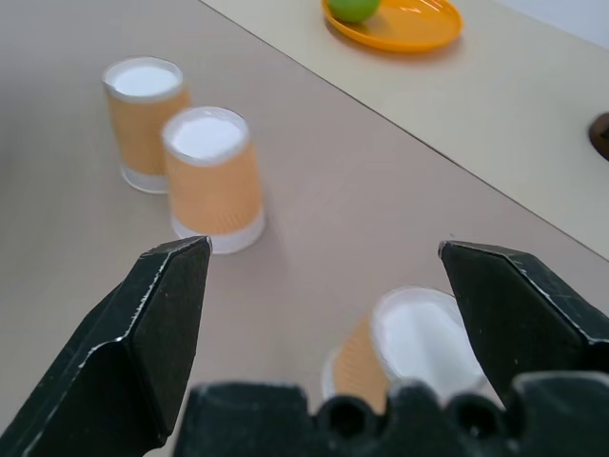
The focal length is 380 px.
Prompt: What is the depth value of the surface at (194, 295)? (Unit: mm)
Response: roughly 88 millimetres

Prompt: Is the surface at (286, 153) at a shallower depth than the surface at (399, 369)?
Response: no

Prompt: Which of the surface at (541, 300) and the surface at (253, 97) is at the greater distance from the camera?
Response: the surface at (253, 97)

